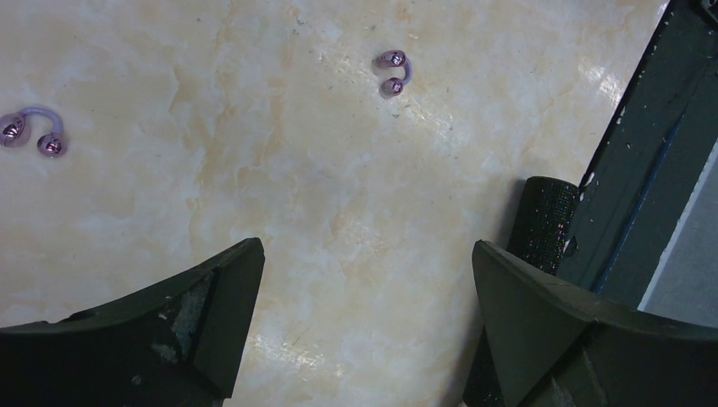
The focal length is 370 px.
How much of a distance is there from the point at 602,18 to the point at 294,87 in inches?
10.66

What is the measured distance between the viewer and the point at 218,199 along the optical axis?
0.234 m

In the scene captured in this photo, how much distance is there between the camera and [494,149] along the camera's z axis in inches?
11.43

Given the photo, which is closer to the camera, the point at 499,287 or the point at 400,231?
the point at 499,287

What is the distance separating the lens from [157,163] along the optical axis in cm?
22.2

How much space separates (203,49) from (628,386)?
9.84 inches

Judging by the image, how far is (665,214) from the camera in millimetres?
346

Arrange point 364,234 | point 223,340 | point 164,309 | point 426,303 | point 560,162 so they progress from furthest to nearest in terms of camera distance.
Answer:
point 560,162 → point 426,303 → point 364,234 → point 223,340 → point 164,309

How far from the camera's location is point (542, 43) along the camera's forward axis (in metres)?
0.293

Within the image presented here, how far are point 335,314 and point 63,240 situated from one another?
174mm

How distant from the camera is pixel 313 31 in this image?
241 millimetres

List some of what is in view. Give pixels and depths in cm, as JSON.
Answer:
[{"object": "black bar", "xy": [543, 225], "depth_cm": 27.5}]

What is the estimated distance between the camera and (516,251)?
281 millimetres

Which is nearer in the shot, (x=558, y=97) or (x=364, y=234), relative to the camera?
(x=364, y=234)

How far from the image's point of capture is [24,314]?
210 millimetres

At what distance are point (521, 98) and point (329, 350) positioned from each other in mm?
246

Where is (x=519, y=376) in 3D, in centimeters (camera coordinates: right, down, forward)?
(4.4, 4.9, 10.2)

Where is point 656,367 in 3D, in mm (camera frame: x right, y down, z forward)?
(44, 25, 54)
